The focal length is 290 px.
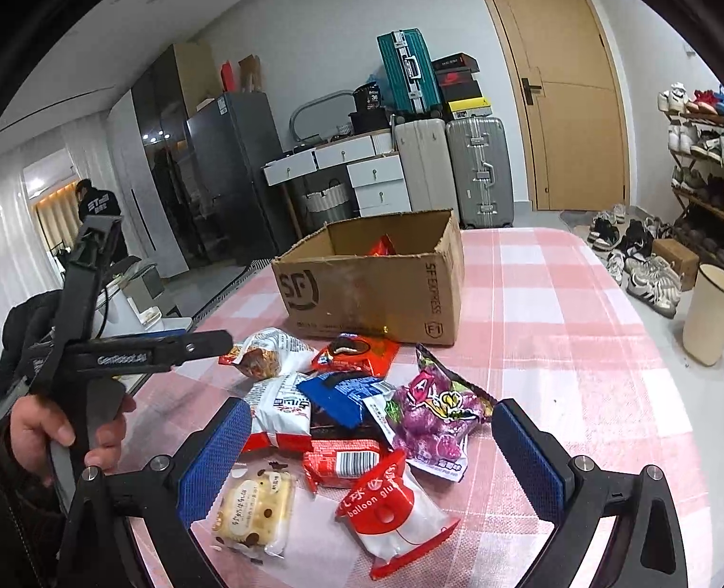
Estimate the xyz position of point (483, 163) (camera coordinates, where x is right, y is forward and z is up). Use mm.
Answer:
(856, 1835, 957)

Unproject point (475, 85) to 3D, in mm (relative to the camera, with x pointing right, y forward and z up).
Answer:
(826, 1673, 1603)

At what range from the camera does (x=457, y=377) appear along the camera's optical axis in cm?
23.1

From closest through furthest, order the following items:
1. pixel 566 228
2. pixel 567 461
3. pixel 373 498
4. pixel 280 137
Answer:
pixel 567 461 → pixel 373 498 → pixel 566 228 → pixel 280 137

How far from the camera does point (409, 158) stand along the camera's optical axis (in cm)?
198.0

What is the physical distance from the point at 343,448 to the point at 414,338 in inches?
6.58

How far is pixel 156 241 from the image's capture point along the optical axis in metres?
3.180

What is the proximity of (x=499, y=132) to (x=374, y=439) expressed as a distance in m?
2.169

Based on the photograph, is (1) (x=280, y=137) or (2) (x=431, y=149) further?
(1) (x=280, y=137)

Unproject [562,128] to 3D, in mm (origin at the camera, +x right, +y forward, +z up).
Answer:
(1735, 1831, 1524)

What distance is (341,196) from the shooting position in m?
2.380

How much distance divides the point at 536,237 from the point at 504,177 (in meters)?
1.634

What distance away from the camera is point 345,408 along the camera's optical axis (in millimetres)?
224

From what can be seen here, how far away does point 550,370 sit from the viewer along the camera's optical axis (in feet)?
0.827

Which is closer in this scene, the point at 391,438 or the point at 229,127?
the point at 391,438

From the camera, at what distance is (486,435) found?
215 millimetres

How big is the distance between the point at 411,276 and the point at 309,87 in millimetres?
2827

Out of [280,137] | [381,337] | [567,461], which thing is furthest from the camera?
[280,137]

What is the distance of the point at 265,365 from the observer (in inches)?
11.05

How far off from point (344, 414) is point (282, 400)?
0.062 m

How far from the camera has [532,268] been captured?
0.440 meters

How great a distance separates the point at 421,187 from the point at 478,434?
210.7cm
